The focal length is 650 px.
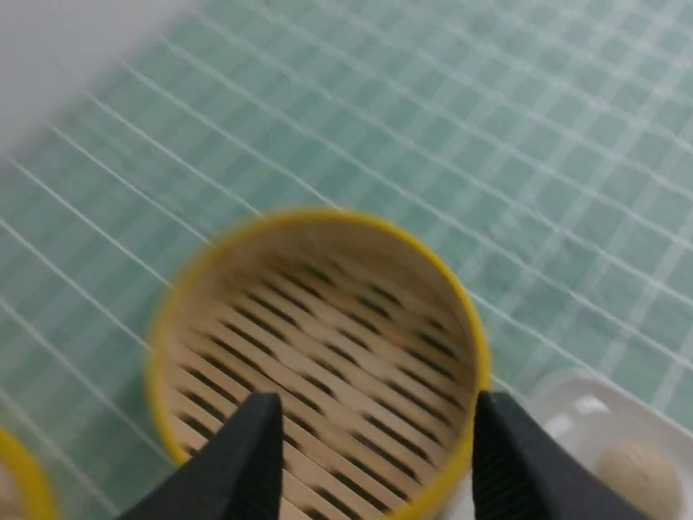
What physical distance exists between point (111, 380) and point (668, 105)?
543mm

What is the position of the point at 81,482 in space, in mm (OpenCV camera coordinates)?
(-187, 158, 464)

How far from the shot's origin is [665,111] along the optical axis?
23.69 inches

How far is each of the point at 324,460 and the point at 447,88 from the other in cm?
37.9

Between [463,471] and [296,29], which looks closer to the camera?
[463,471]

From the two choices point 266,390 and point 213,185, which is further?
point 213,185

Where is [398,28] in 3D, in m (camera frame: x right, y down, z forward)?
(0.054, -0.241, 0.683)

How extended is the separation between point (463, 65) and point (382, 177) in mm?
160

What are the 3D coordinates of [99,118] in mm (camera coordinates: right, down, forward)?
(-239, -137, 640)

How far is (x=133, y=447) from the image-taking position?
473 mm

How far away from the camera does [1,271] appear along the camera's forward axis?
1.836 feet

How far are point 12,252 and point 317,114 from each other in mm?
298

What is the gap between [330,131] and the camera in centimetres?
61.4

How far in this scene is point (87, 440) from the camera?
0.479 m

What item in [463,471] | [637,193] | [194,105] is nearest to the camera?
[463,471]

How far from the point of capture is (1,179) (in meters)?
0.608

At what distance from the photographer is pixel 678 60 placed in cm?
63.6

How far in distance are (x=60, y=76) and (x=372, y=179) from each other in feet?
0.998

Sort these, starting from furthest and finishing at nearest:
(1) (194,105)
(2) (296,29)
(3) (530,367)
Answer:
(2) (296,29) → (1) (194,105) → (3) (530,367)

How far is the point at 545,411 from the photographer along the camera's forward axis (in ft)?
1.446

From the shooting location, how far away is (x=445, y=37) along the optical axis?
67.3 cm

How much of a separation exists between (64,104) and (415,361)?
42.0cm

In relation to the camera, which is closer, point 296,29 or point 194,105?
point 194,105
